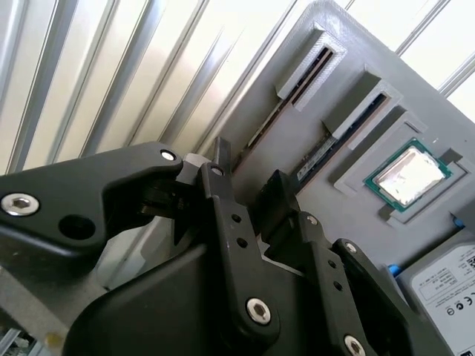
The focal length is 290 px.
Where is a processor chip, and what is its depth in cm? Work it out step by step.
Position in the image: (413, 170)
Edges: (383, 198), (432, 155)
Size in pixels = sqrt((432 - 383)**2 + (198 - 155)**2) = 65 px
Real size ~ 3.7 cm
Depth = focal length * real size / size in pixels = 290 * 3.7 / 65 = 16.5 cm
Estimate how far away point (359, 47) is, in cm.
15.3
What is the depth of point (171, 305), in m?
0.061
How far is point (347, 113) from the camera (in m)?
0.153
